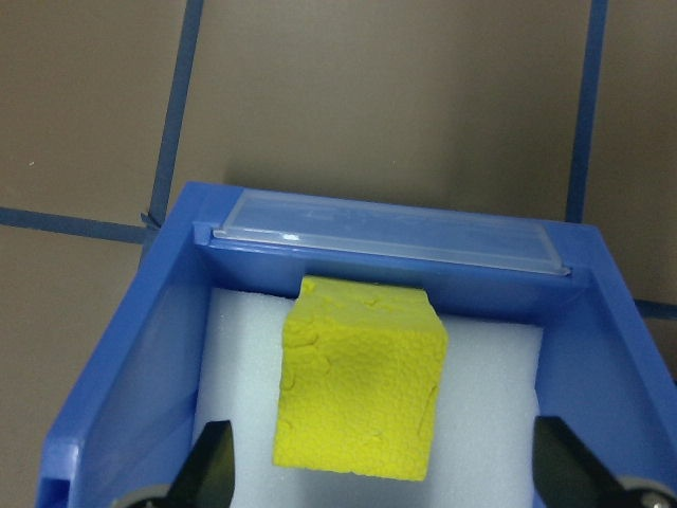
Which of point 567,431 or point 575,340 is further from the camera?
point 575,340

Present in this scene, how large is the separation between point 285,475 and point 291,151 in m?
0.174

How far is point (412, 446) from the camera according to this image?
0.180 metres

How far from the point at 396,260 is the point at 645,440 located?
11.1 centimetres

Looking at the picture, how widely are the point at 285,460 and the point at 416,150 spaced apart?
0.603 feet

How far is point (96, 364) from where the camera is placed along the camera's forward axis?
0.516ft

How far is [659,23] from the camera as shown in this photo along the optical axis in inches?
11.36

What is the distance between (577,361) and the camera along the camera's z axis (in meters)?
0.212

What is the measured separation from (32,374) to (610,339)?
296 millimetres

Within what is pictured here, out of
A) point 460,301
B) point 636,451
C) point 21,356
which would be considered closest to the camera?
point 636,451

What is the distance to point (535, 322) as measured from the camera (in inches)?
9.66

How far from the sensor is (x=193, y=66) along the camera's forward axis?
11.33 inches

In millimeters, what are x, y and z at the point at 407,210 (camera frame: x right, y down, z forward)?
(31, -21, 231)

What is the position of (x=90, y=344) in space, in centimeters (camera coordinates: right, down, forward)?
(-14.4, 5.1, 27.8)

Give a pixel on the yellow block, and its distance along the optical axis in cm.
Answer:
(359, 392), 17.8 cm

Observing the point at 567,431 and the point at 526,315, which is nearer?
the point at 567,431

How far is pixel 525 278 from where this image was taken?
0.705ft

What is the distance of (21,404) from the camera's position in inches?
10.87
